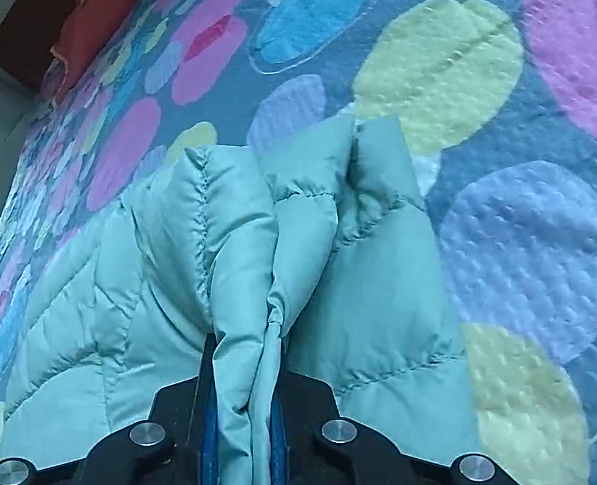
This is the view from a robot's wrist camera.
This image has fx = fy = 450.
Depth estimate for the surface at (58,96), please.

About 1269 mm.

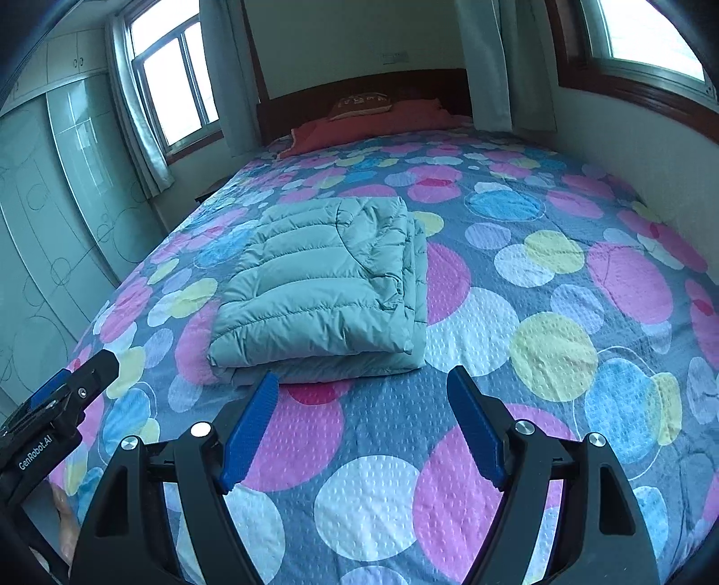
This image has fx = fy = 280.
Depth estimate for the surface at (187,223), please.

About 820 mm.

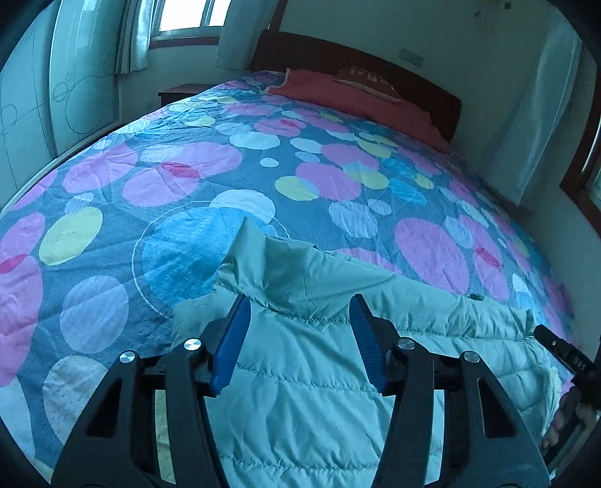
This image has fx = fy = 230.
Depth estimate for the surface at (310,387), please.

About 126 mm.

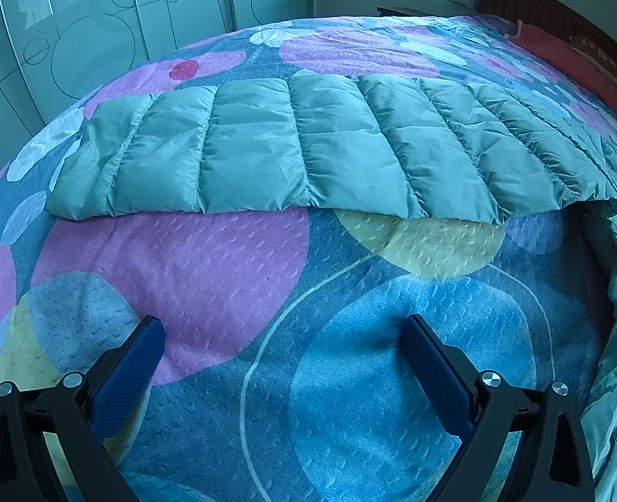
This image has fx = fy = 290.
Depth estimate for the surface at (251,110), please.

About 160 mm.

